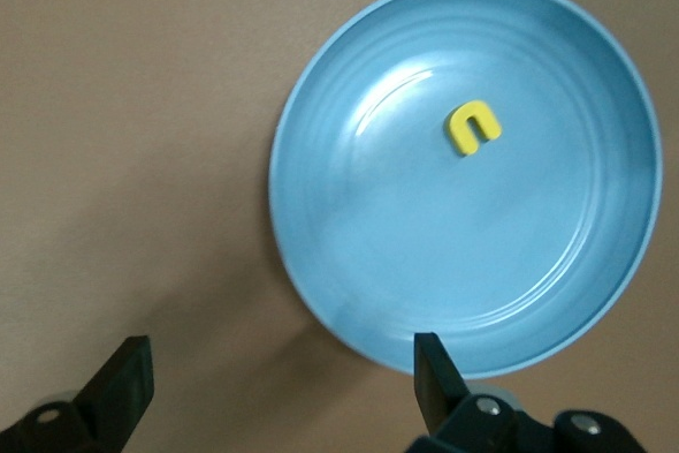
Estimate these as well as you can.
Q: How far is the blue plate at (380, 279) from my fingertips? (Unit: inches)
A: 3.3
